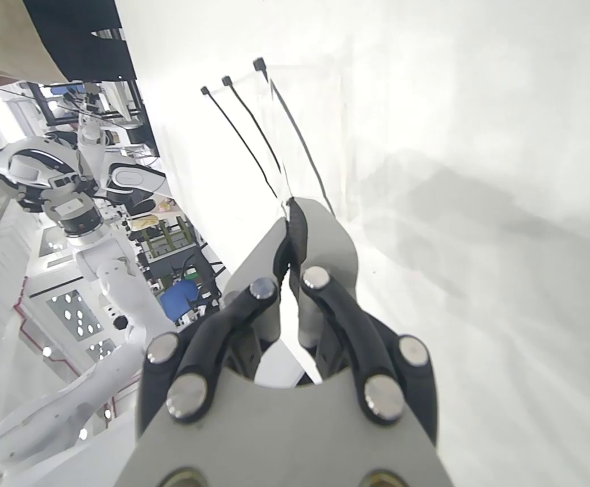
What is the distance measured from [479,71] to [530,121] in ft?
0.07

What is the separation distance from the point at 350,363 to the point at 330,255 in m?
0.04

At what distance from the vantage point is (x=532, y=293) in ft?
0.28

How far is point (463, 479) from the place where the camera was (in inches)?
6.31

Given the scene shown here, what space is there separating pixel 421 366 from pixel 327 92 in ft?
0.41

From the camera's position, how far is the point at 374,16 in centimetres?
8.8

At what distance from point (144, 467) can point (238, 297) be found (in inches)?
1.67

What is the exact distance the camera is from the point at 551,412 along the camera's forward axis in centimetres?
9.6

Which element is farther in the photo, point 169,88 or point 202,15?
point 169,88

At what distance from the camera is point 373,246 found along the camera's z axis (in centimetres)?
14.2

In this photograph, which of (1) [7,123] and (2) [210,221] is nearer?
(2) [210,221]

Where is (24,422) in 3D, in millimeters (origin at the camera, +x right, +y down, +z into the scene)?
(-556, 363, 585)

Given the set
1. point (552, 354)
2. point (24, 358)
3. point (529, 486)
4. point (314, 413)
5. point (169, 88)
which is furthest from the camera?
point (24, 358)

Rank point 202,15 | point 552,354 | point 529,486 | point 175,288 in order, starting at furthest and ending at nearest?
point 175,288 > point 202,15 > point 529,486 > point 552,354

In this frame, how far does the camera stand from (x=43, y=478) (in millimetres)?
460

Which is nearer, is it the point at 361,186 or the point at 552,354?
the point at 552,354

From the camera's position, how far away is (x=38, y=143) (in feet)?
4.50

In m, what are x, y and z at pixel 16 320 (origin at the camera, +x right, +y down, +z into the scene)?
(-4.450, 1.196, 4.404)

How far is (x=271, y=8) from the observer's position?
0.13 m

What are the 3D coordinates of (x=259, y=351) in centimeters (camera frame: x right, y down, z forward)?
(-1.2, 3.6, 9.0)

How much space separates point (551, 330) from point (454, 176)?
0.197ft

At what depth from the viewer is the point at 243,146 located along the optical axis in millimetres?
238

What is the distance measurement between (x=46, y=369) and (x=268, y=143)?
6.66 meters
